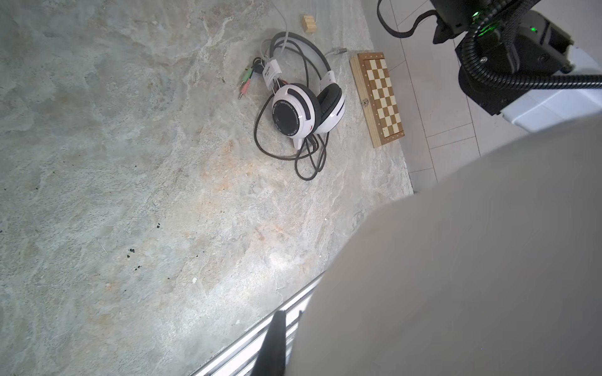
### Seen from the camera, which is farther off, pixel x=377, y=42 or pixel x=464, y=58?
pixel x=377, y=42

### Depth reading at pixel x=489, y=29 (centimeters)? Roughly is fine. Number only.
20

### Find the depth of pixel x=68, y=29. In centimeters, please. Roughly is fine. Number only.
30

